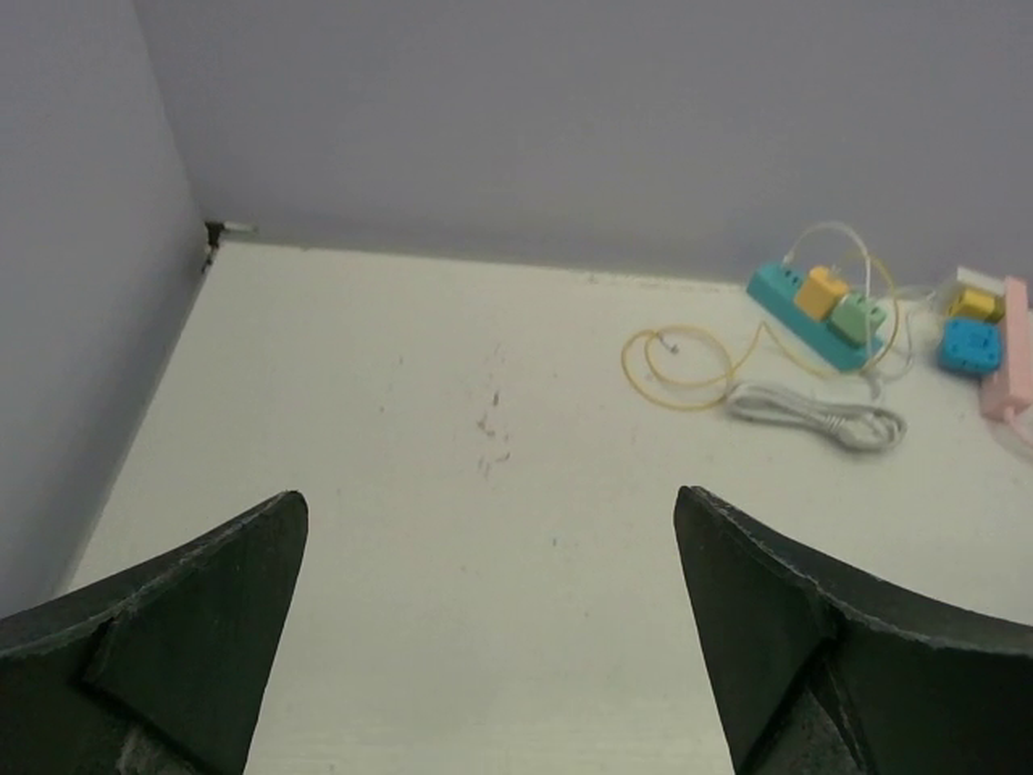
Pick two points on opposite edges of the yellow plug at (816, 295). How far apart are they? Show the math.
Actual span ≈ 4.6 cm
Edge pixels: (805, 310), (833, 275)
Apparent span = √((833 - 805)² + (310 - 275)²) = 45 px
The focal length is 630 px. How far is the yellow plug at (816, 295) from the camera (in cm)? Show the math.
Depth = focal length × actual span / apparent span = 630 × 4.6 / 45 = 64.4 cm
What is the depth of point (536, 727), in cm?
42.8
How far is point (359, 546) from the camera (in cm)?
49.3
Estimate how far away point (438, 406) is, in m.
0.590
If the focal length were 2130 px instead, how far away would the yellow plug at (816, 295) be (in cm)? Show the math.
Depth = focal length × actual span / apparent span = 2130 × 4.6 / 45 = 217.7 cm
